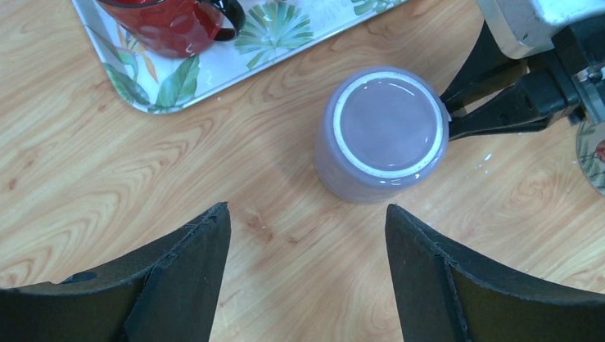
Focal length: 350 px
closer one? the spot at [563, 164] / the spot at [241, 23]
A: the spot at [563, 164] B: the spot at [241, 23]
B
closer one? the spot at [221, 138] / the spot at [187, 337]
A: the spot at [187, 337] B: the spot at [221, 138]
A
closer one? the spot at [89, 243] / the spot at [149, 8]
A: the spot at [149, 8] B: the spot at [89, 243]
A
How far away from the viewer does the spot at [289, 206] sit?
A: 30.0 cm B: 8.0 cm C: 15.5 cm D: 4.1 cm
A
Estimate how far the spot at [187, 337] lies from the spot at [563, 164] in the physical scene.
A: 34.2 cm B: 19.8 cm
A
